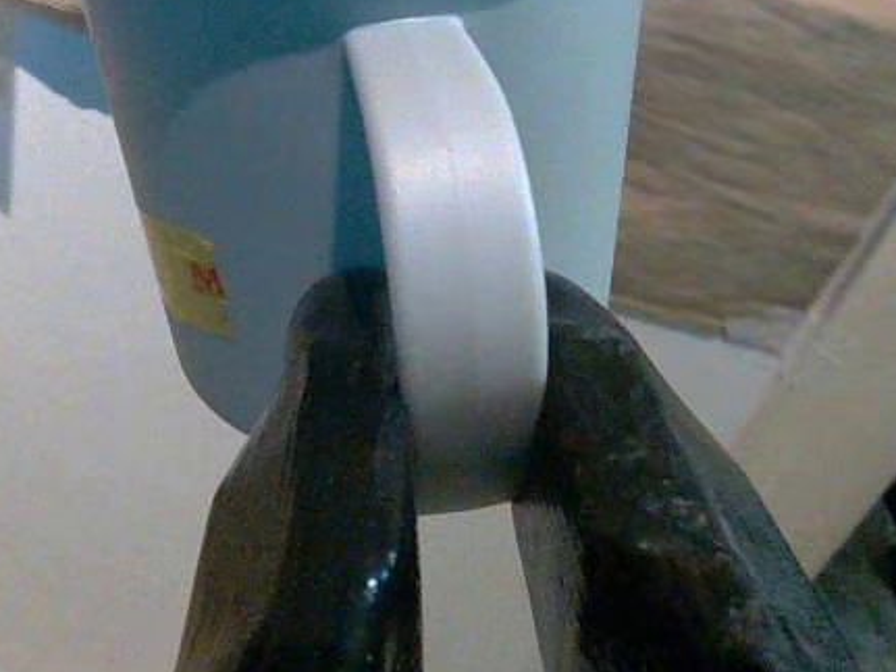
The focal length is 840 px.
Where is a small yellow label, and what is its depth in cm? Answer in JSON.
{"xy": [183, 254], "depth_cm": 11.9}
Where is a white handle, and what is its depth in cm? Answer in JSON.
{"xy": [443, 140], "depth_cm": 7.2}
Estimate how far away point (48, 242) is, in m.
0.528
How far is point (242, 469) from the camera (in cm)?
6.7
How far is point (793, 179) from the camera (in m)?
0.431
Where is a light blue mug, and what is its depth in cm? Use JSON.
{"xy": [364, 34], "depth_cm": 8.4}
